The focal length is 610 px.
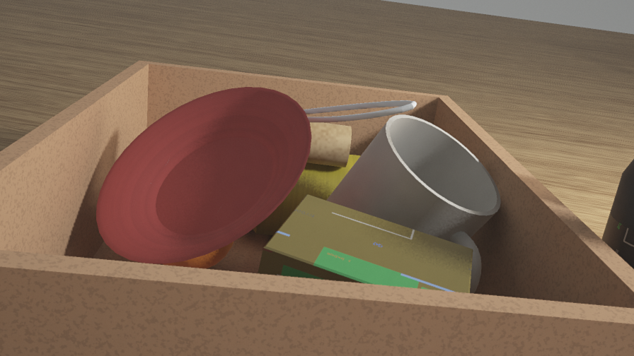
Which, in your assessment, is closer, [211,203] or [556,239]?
[556,239]

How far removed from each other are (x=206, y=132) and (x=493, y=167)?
0.204 m

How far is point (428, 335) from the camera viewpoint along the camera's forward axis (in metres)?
0.222

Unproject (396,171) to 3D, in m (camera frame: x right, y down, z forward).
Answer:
(0.048, -0.004, 0.364)

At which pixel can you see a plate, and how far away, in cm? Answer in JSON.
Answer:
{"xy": [204, 175], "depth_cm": 41.2}

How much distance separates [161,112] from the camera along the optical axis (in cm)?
58.6

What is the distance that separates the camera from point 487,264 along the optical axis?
0.413 metres

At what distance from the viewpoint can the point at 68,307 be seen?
21.3cm

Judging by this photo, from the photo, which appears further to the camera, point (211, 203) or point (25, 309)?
point (211, 203)

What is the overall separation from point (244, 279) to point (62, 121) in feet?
0.691

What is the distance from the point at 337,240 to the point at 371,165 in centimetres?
8.9

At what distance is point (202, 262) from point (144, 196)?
61 millimetres

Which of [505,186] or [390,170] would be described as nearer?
[390,170]

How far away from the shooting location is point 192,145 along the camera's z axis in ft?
1.429

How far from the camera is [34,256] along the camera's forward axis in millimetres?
216

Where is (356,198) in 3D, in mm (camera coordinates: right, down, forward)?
(25, 13, 388)

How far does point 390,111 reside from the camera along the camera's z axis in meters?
0.380

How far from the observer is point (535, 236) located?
0.342 meters
